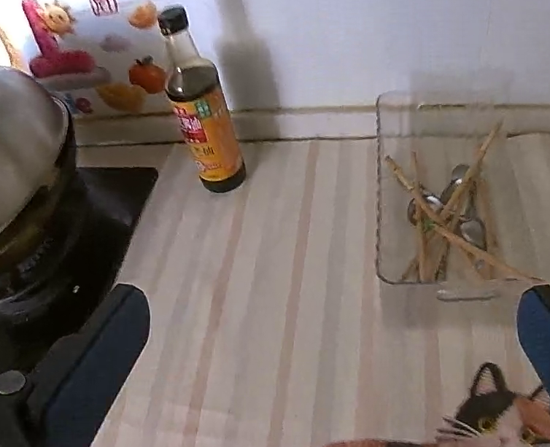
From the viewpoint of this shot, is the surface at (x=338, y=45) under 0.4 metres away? No
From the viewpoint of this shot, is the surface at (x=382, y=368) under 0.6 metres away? Yes
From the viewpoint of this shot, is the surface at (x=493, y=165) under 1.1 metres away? Yes
